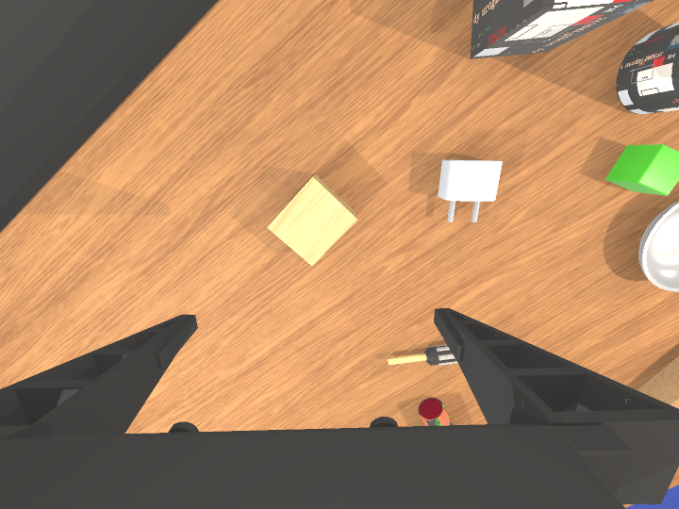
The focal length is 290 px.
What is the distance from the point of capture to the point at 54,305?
10.28 inches

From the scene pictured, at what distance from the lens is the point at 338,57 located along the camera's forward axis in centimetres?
20.3

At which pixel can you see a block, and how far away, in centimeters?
(313, 221), 21.0 centimeters

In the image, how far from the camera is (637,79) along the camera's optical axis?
0.193 m

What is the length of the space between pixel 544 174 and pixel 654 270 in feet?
0.445

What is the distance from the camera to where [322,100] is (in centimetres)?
21.1

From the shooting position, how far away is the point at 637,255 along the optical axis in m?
0.255

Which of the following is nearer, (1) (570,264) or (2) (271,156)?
(2) (271,156)

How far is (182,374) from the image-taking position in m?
0.288

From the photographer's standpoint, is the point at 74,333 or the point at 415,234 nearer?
the point at 415,234

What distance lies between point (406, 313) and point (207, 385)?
211mm

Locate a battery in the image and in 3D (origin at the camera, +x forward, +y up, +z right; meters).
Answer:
(433,413), at (0.285, -0.155, 0.092)

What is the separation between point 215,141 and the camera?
21.9 cm

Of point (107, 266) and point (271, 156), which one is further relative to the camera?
point (107, 266)

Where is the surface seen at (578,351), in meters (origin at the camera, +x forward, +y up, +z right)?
(0.287, -0.095, 0.236)

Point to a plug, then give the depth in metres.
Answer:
[469, 183], 0.208 metres

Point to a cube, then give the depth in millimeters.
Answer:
(647, 169), 205 millimeters

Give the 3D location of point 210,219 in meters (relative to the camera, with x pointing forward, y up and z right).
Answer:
(0.238, 0.029, -0.105)

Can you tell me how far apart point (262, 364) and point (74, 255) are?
18.8cm

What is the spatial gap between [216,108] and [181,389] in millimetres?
266

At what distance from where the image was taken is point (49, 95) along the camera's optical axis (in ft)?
1.216
